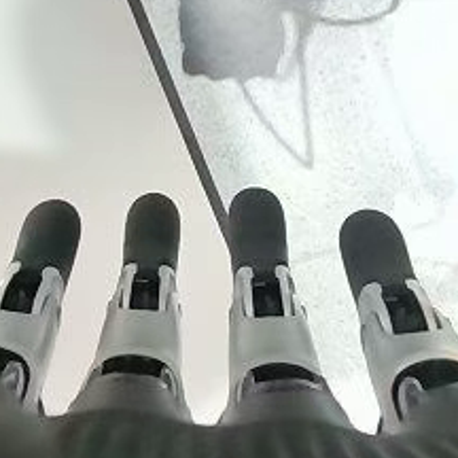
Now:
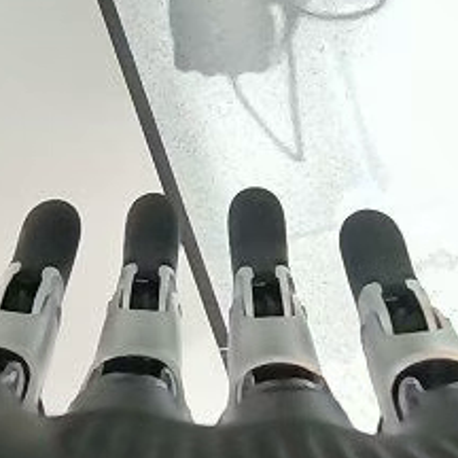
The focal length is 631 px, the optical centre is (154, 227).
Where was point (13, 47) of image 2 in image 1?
[61, 77]
